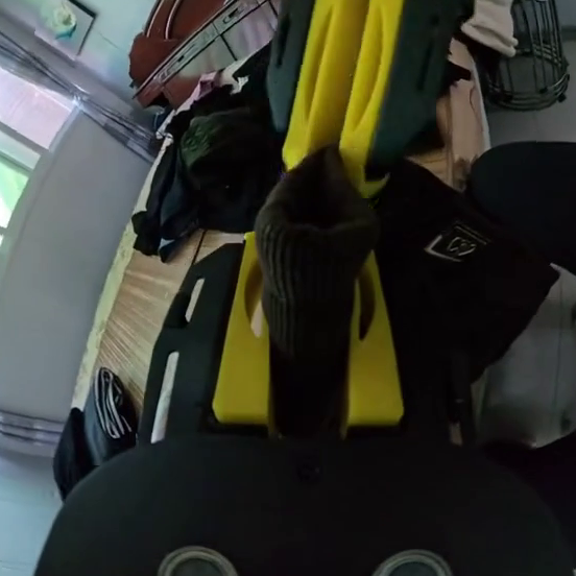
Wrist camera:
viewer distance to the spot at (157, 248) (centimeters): 116.5
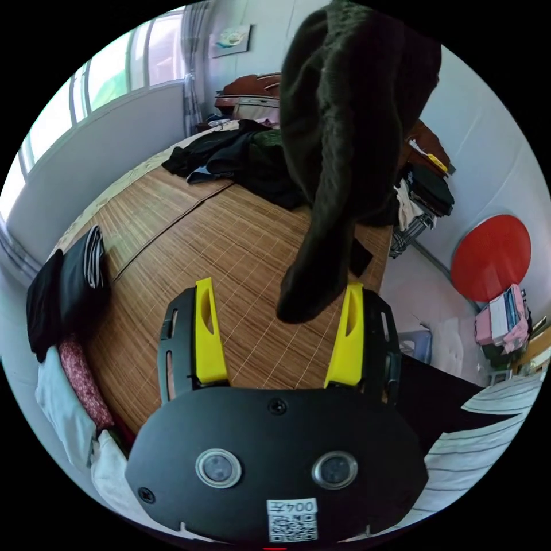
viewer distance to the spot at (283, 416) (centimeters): 4.2
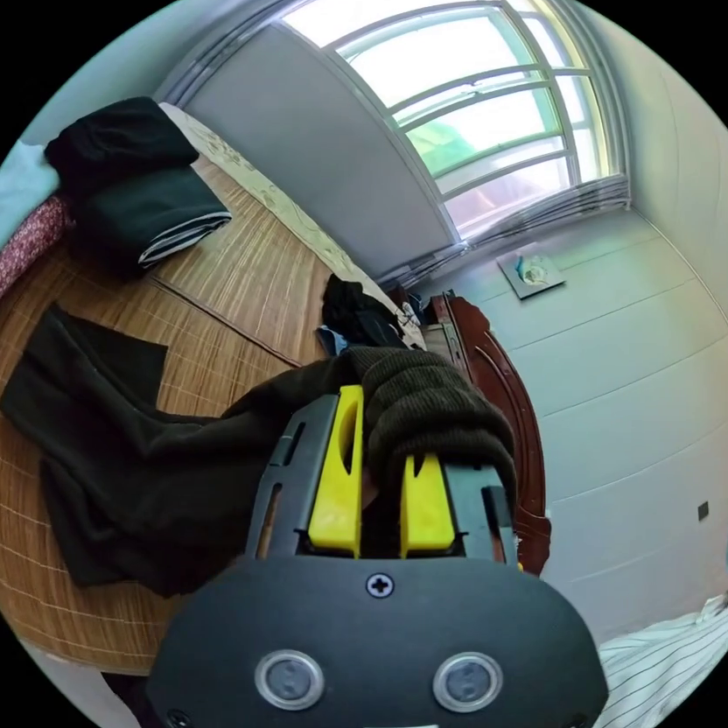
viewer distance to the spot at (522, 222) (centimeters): 204.0
